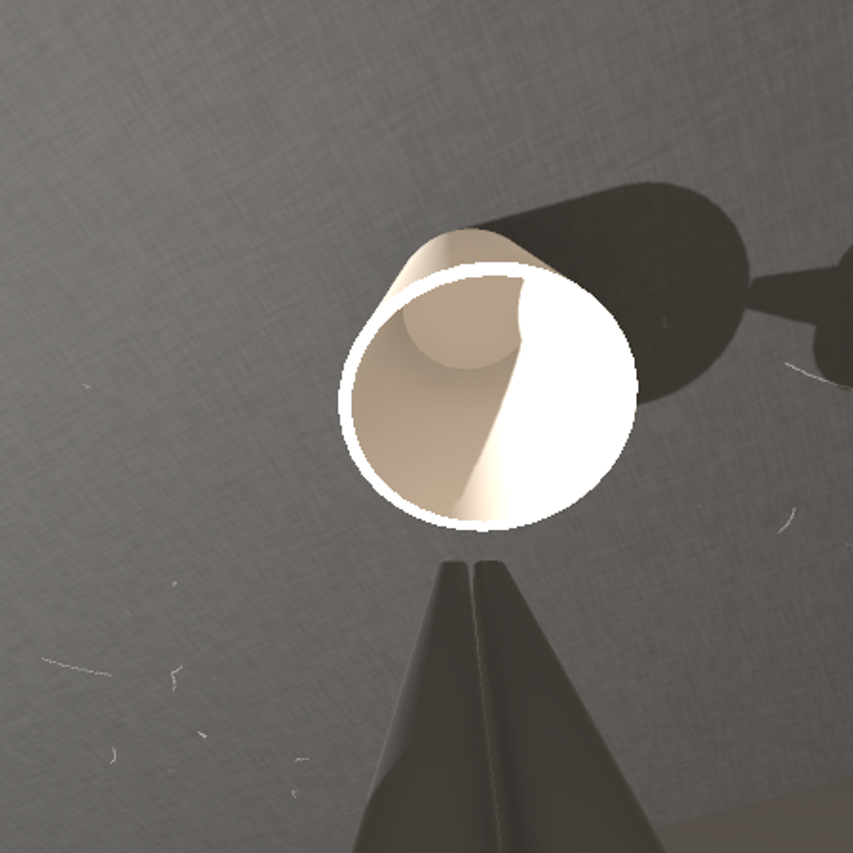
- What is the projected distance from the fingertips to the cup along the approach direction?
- Approx. 0.137 m
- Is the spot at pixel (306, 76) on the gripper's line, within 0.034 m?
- Nope
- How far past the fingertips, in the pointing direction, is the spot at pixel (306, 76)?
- Approx. 0.158 m
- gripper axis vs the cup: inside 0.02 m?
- Nope
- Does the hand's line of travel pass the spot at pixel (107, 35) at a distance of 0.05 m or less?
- Nope
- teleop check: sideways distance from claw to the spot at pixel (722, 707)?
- Right: 0.147 m
